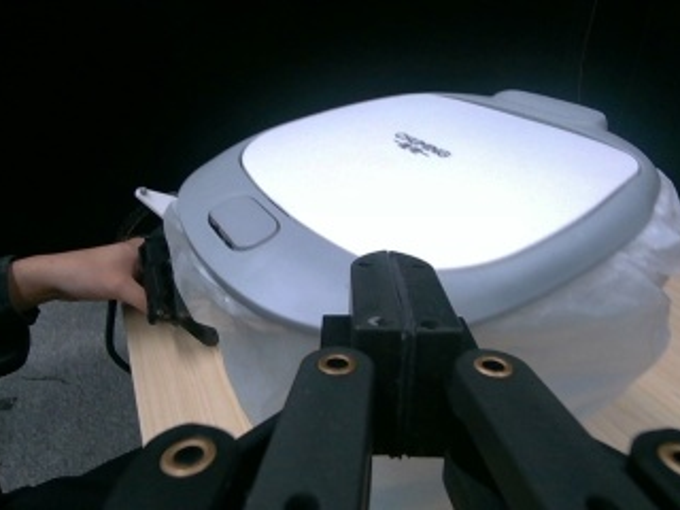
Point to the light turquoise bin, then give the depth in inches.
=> not in the image
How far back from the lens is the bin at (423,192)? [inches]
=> 7.5
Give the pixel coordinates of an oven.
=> not in this picture
